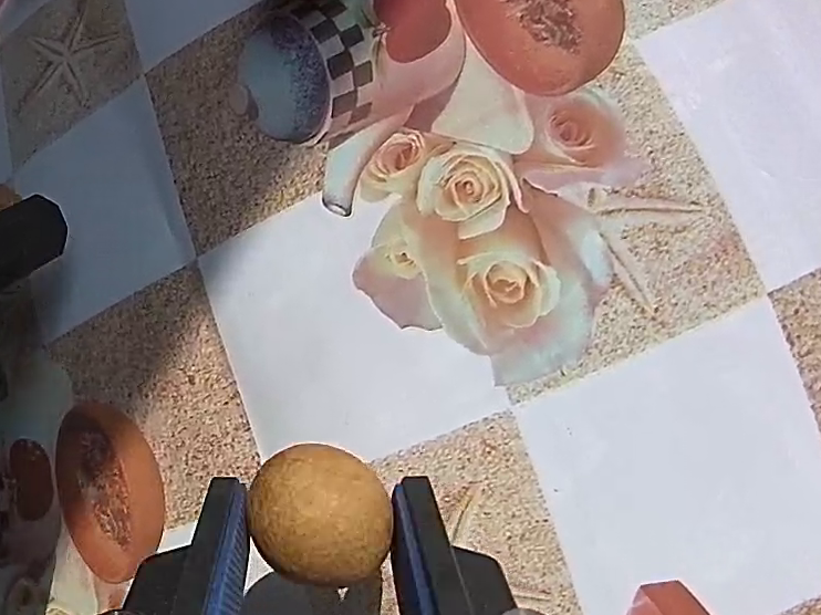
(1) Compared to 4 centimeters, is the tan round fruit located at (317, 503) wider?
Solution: No.
